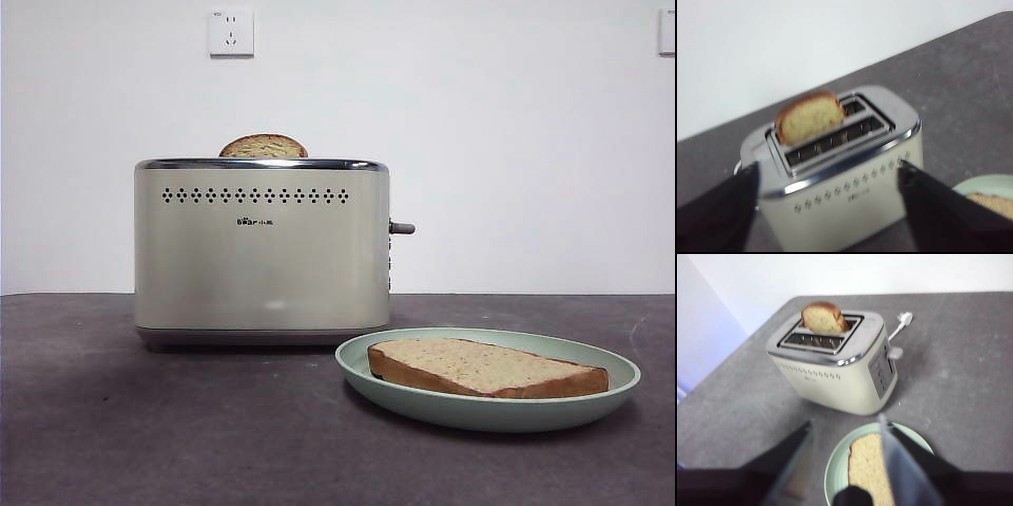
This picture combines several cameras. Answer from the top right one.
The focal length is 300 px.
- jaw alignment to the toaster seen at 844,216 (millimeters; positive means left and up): (-21, -212)
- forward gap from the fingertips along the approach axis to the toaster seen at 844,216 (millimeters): 224
